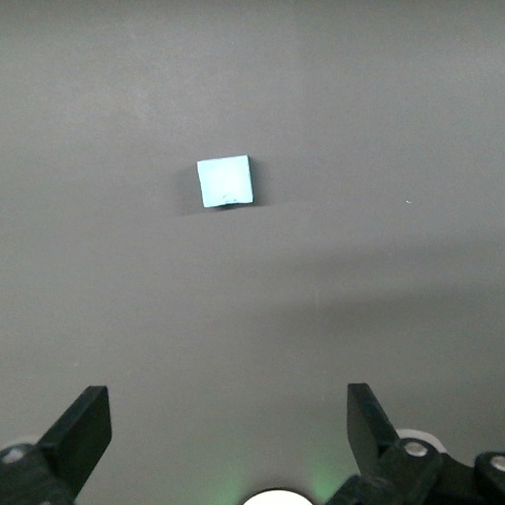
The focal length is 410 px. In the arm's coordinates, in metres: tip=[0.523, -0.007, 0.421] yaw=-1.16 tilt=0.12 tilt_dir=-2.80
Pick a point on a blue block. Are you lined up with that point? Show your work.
Blue block: pixel (223, 176)
Where the gripper would land: (250, 237)
Error right in the picture ≈ -0.031 m
Error up in the picture ≈ 0.087 m
Picture right, in the arm's axes = (cos(yaw), sin(yaw)) = (cos(-1.16), sin(-1.16)) = (0.399, -0.917)
Picture up, in the arm's axes = (-sin(yaw), cos(yaw)) = (0.917, 0.399)
Move = error right · picture right + error up · picture up = -0.031 · (0.399, -0.917) + 0.087 · (0.917, 0.399) = (0.067, 0.063) m
New position = tip + move = (0.523, -0.007) + (0.067, 0.063) = (0.590, 0.056) m
Length of the move = √(0.067² + 0.063²) = 0.092 m
Lined up (within 0.02 m)? 0.092 ≥ 0.02, so no
